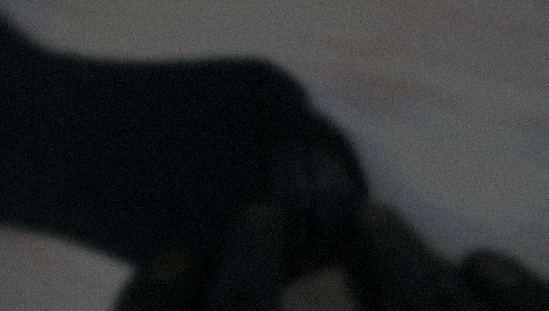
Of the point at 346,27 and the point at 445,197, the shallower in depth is the point at 445,197.
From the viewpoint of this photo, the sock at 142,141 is 11.7 cm away.
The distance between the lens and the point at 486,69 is 12.1 cm.
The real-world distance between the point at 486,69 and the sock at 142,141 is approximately 15.0 cm.
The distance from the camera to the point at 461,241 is 10.3 cm.
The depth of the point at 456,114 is 11.7 cm.
